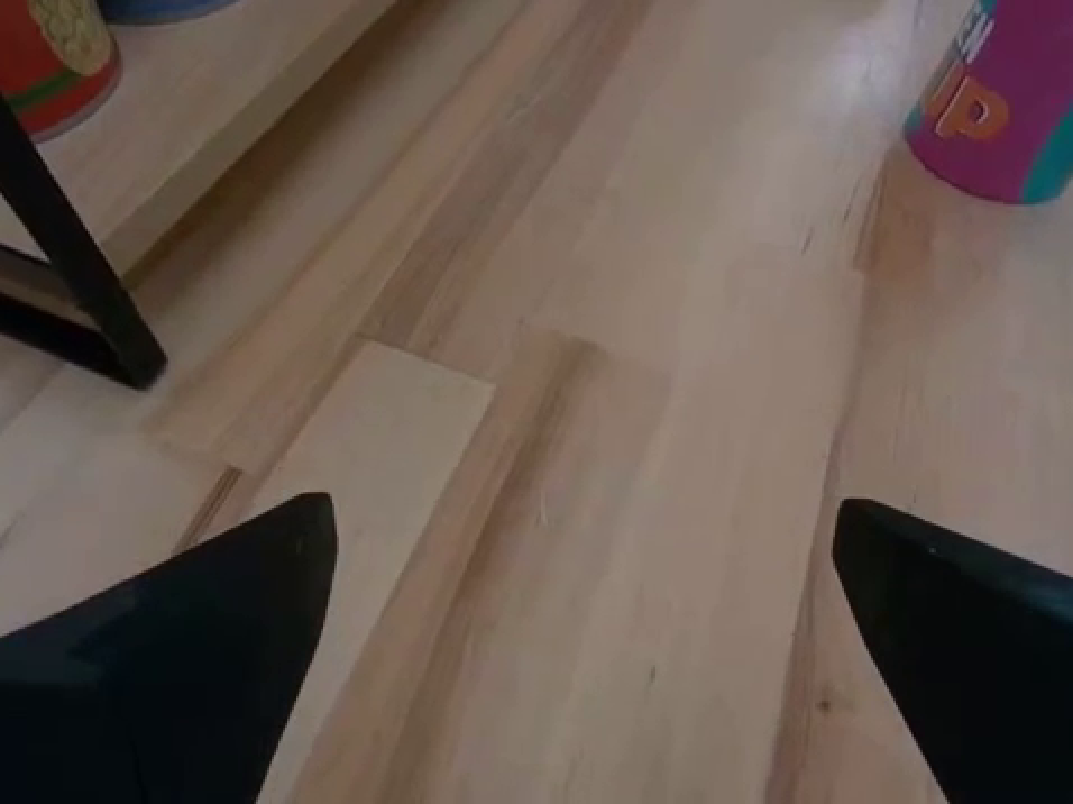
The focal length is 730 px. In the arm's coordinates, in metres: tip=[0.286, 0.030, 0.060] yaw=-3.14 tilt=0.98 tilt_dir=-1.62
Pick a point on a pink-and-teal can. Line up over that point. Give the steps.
Pink-and-teal can: pixel (1051, 66)
Going straight down, the gripper lands at: (557, 674)
Error right in the image: about 0.151 m
Error up in the image: about 0.171 m
Image right, in the arm's axes = (cos(yaw), sin(yaw)) = (cos(-3.14), sin(-3.14)) = (-1.000, -0.002)
Image up, in the arm's axes = (-sin(yaw), cos(yaw)) = (0.002, -1.000)
Move = error right * image right + error up * image up = 0.151 * (-1.000, -0.002) + 0.171 * (0.002, -1.000) = (-0.151, -0.171) m
New position = tip + move = (0.286, 0.030) + (-0.151, -0.171) = (0.135, -0.141) m
Length of the move = sqrt((-0.151)^2 + (-0.171)^2) = 0.228 m
Lined up before moving (within 0.02 m)? 0.228 >= 0.02, so no
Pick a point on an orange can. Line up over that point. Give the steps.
Orange can: pixel (43, 43)
Going straight down, the gripper lands at: (557, 674)
Error right in the image: about -0.130 m
Error up in the image: about 0.125 m
Image right, in the arm's axes = (cos(yaw), sin(yaw)) = (cos(-3.14), sin(-3.14)) = (-1.000, -0.002)
Image up, in the arm's axes = (-sin(yaw), cos(yaw)) = (0.002, -1.000)
Move = error right * image right + error up * image up = -0.130 * (-1.000, -0.002) + 0.125 * (0.002, -1.000) = (0.130, -0.125) m
New position = tip + move = (0.286, 0.030) + (0.130, -0.125) = (0.416, -0.095) m
Length of the move = sqrt(0.130^2 + (-0.125)^2) = 0.180 m
Lined up before moving (within 0.02 m)? 0.180 >= 0.02, so no
